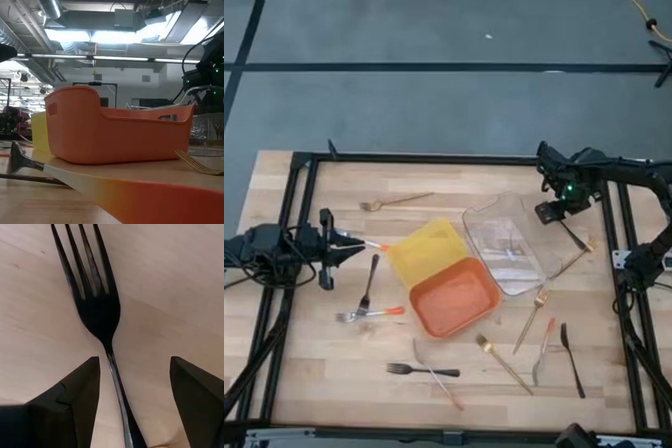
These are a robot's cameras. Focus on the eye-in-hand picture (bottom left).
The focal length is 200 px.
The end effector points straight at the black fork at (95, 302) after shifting 23 millimeters to the left and 34 millimeters up.
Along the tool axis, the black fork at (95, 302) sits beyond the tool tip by 15 millimeters.
